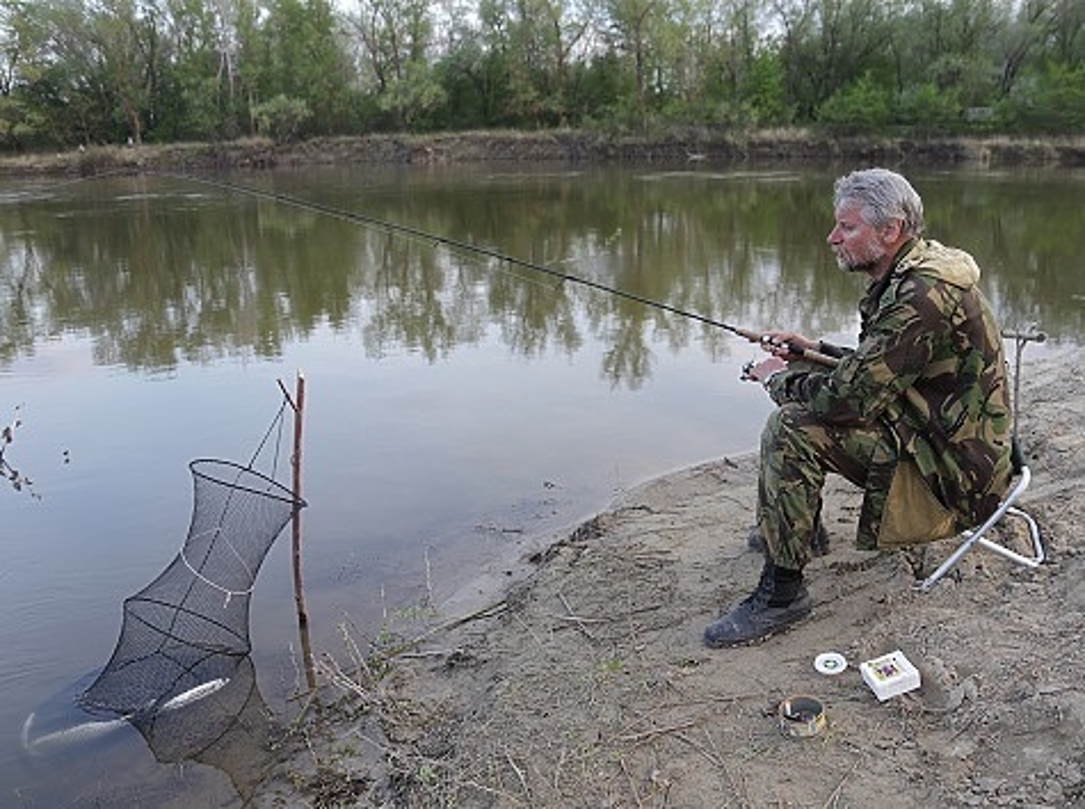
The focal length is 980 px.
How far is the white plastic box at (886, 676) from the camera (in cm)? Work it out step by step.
Opposite edges: (866, 685), (915, 666)
Physical size ≈ 17.2 cm
Size in the image = √((915 − 866)² + (685 − 666)²) = 53 px
Distance from the camera = focal length × physical size / size in the image = 980 × 17.2 / 53 = 318.0 cm
